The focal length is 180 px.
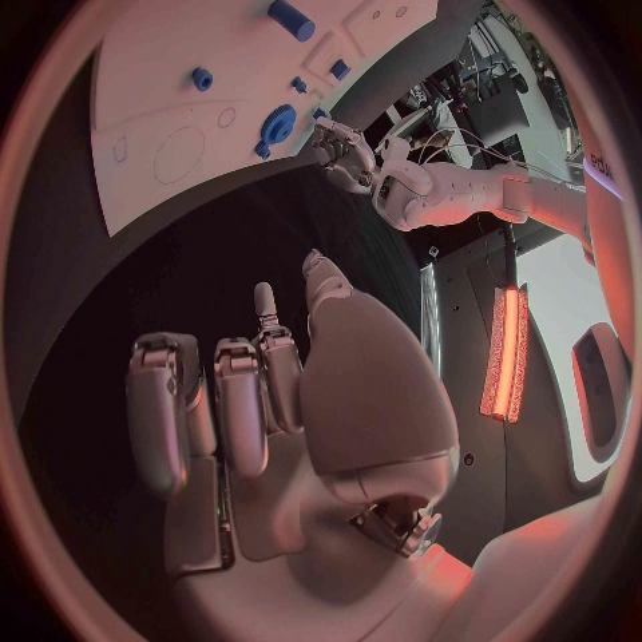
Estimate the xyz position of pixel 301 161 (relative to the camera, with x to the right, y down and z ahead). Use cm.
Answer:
(-4.2, -37.1, 44.6)

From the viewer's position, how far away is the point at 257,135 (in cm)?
20.8

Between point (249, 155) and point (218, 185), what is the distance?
7.0 cm

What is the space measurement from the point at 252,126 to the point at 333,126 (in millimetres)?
147

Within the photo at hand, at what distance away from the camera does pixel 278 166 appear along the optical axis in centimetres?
37.7

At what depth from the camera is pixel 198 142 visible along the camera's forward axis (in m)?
0.137

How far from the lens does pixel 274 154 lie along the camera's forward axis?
0.973 ft

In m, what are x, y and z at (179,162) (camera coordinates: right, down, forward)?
(-0.152, -0.142, 0.137)

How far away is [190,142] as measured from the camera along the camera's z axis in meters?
0.128

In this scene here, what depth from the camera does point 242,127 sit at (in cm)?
17.2

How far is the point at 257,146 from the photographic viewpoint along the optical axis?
0.227 m

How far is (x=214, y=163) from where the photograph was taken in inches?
7.46

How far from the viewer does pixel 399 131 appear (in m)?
1.140

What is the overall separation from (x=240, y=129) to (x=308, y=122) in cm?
17.1

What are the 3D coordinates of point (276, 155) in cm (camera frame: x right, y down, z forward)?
(-8.2, -27.1, 30.7)
